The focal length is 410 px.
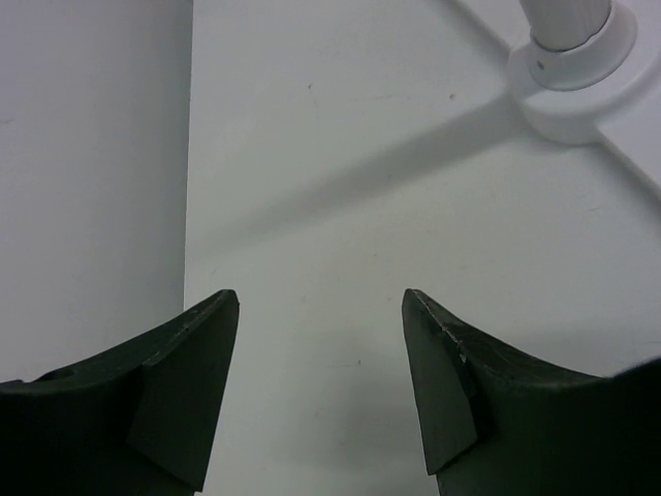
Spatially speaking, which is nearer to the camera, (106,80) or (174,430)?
(174,430)

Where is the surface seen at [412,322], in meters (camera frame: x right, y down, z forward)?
(0.026, 0.023, 0.132)

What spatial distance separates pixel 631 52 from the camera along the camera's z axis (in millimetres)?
143

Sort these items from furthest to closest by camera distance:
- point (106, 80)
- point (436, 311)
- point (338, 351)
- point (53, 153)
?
point (106, 80)
point (53, 153)
point (338, 351)
point (436, 311)

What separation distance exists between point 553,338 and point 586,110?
91mm

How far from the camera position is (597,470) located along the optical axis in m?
0.044

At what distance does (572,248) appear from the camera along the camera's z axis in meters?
0.167

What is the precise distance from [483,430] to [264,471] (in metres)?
0.242

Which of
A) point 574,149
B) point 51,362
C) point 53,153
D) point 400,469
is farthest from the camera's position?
point 53,153

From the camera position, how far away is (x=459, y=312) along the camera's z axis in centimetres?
19.6

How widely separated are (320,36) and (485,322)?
0.794ft

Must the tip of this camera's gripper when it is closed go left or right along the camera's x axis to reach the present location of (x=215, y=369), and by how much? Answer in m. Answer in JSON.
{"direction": "left", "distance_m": 0.030}

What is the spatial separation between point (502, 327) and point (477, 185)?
0.070 meters

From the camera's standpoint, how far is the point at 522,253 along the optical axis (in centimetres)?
18.0

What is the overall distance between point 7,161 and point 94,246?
0.356 ft

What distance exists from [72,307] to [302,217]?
276 millimetres

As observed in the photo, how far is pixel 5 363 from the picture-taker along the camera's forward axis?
351 mm

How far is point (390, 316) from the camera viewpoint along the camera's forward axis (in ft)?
0.727

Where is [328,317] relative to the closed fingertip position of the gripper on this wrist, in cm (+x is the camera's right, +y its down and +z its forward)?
(0.3, 2.4, 10.3)

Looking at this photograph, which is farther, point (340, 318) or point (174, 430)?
point (340, 318)

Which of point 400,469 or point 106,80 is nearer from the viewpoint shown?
point 400,469

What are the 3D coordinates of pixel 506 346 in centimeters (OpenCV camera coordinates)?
(3.9, 2.1, 9.0)

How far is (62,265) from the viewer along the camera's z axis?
399mm

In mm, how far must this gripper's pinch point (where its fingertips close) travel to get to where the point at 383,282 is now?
86

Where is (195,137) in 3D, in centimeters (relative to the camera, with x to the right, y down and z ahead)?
(-14.1, -11.8, 41.2)

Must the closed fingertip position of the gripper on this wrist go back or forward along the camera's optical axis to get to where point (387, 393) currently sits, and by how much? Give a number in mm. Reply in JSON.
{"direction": "forward", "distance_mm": 65}

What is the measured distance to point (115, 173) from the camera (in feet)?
1.499
